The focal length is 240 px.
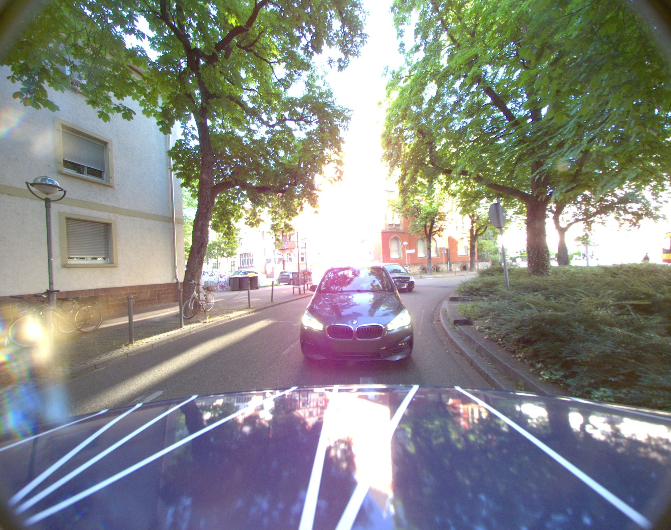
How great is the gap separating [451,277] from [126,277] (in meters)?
23.8

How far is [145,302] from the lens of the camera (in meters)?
9.80

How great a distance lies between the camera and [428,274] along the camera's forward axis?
2618 cm

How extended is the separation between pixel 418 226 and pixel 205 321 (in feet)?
73.4

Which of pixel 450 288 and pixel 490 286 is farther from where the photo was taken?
pixel 450 288

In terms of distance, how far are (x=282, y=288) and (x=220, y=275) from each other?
4580 mm

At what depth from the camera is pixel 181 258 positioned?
11318 millimetres

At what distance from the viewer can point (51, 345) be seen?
17.6 ft

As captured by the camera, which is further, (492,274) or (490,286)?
(492,274)

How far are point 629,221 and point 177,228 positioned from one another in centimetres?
2566

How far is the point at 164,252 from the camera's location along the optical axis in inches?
419

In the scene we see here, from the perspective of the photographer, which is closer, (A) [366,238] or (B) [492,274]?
(B) [492,274]

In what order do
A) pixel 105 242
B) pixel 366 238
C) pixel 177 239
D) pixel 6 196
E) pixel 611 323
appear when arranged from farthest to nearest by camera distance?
pixel 366 238 > pixel 177 239 > pixel 105 242 > pixel 6 196 > pixel 611 323

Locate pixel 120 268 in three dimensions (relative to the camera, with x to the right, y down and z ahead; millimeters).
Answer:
(-8333, 34, 9064)

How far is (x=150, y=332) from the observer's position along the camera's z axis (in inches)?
257

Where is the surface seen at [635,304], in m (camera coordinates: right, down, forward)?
(3.93, 0.48, 3.10)

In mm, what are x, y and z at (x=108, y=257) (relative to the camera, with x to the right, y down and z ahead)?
(-8516, -381, 8784)

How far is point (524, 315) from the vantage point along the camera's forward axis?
10.9 ft

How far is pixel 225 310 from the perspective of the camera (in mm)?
9564

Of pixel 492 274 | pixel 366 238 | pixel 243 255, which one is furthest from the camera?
pixel 243 255

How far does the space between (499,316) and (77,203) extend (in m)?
12.5

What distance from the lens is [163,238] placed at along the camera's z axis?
10661 mm

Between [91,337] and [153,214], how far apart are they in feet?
20.1
